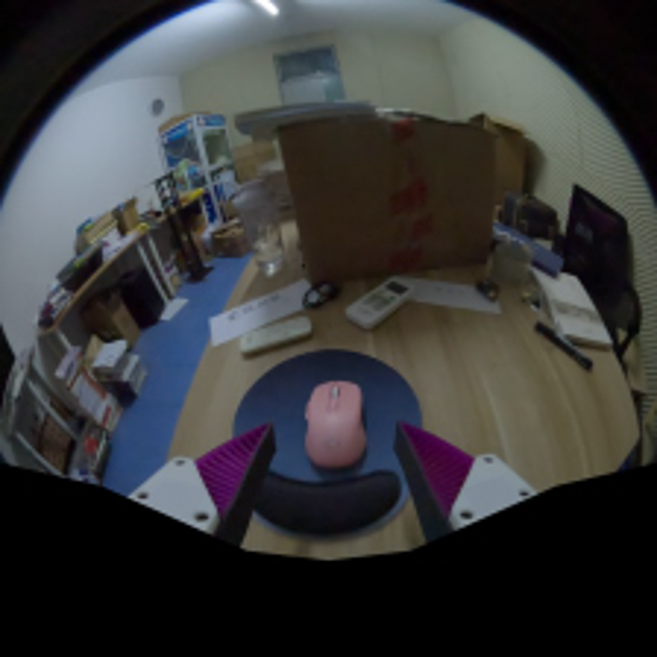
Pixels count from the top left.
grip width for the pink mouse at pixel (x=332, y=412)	5.4 cm
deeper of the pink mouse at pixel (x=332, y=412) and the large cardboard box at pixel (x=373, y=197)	The large cardboard box
